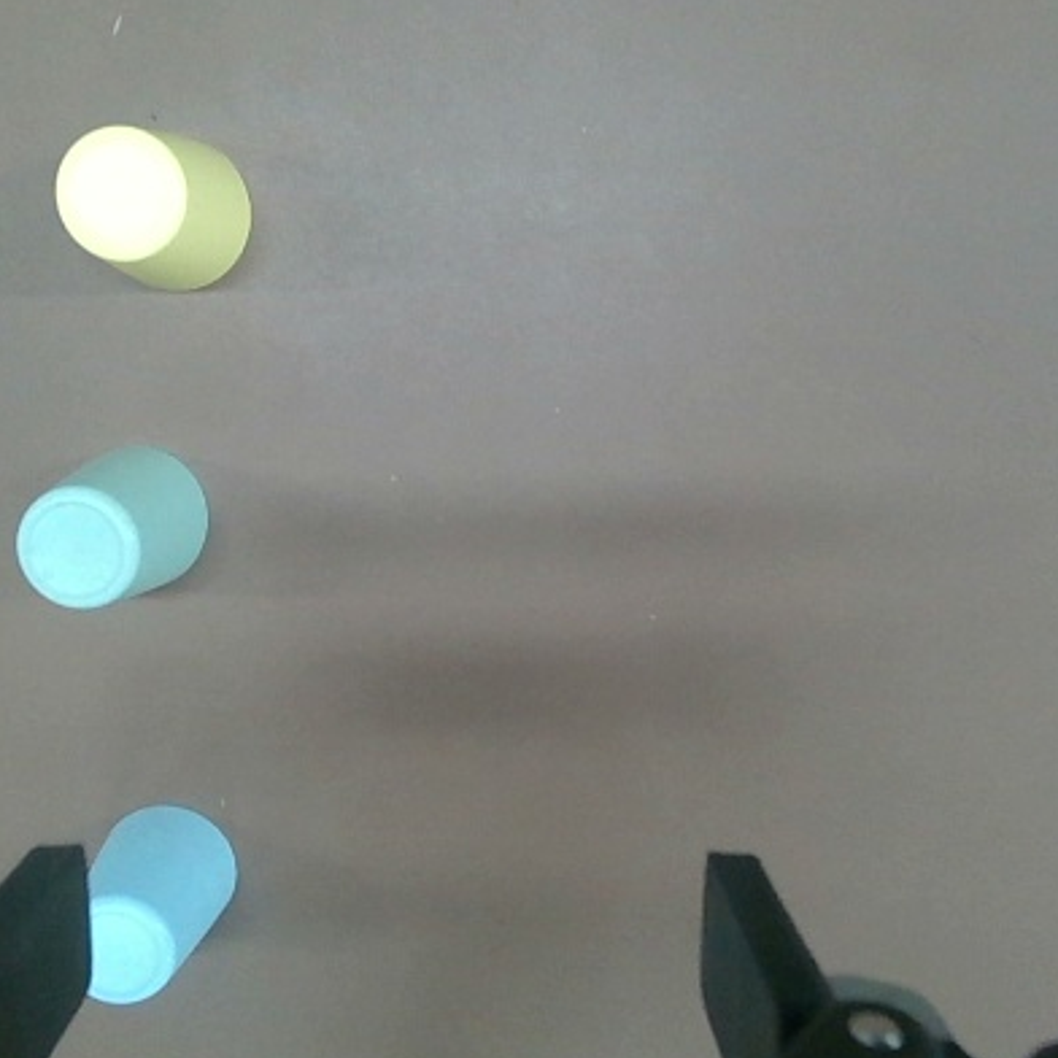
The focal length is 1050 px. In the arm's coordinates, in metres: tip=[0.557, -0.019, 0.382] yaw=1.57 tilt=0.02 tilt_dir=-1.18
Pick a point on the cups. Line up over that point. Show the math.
Cups: pixel (114, 538)
Spot straight below the gripper: (465, 517)
Error right in the picture ≈ -0.153 m
Error up in the picture ≈ 0.006 m (measured in the arm's xy plane; from this camera angle, the point appears below the landing spot)
Picture right, in the arm's axes = (cos(yaw), sin(yaw)) = (cos(1.57), sin(1.57)) = (0.001, 1.000)
Picture up, in the arm's axes = (-sin(yaw), cos(yaw)) = (-1.000, 0.001)
Move = error right * picture right + error up * picture up = -0.153 * (0.001, 1.000) + 0.006 * (-1.000, 0.001) = (-0.006, -0.153) m
Goal = tip + move = (0.557, -0.019) + (-0.006, -0.153) = (0.551, -0.172) m
Distance to move = sqrt((-0.006)^2 + (-0.153)^2) = 0.153 m
Already lined up (within 0.02 m)? 0.153 >= 0.02, so no
